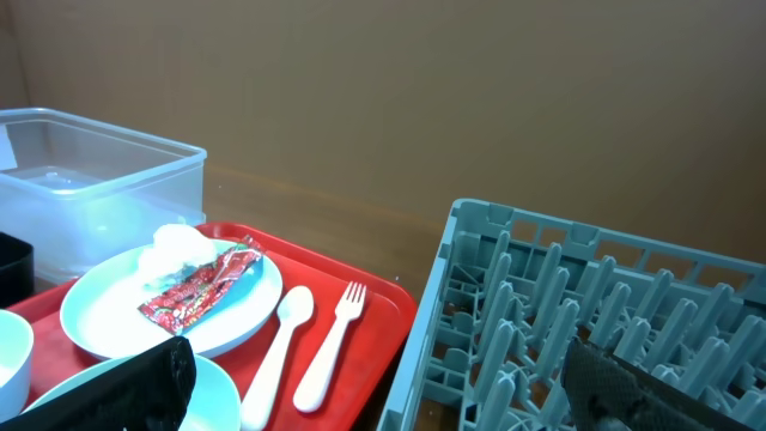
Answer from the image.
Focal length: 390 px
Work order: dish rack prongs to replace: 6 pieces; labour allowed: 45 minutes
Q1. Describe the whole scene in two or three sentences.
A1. A red tray holds white dishes, a spoon, a fork, and a plate with a crumpled white item and a red wrapper on it. A grey-blue dish rack with rows of prongs stands to the right, and a clear plastic container sits at the left. Two dark gripper fingers reach in from the bottom edge, and the background is a plain brown surface.

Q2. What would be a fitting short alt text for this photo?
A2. A robot gripper faces a red tray of used tableware beside an empty dish rack.

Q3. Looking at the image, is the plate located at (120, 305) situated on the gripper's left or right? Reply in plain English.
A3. The side of the gripper that the plate located at (120, 305) is on is the left.

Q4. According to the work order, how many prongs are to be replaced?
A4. 6 pieces

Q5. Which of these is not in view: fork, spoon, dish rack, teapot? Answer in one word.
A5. Teapot

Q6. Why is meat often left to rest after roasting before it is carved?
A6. Resting lets the juices settle back through the meat so fewer run out when it is cut.

